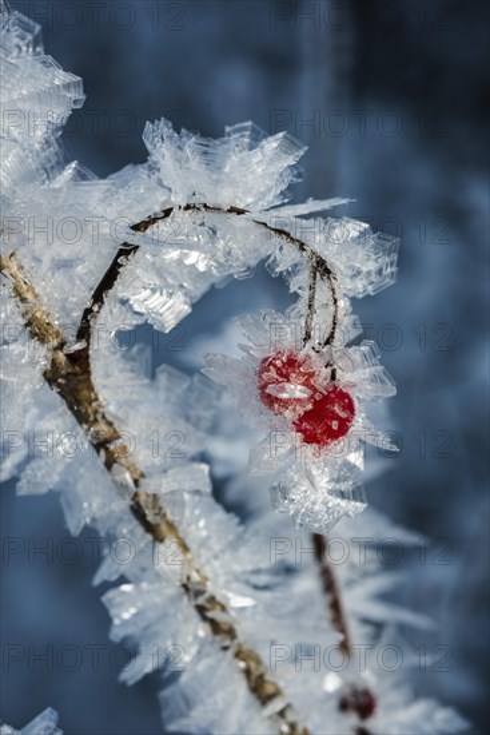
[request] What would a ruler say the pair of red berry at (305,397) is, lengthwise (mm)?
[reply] approx. 15 millimeters
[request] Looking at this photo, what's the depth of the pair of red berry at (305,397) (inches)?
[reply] approx. 7.3 inches
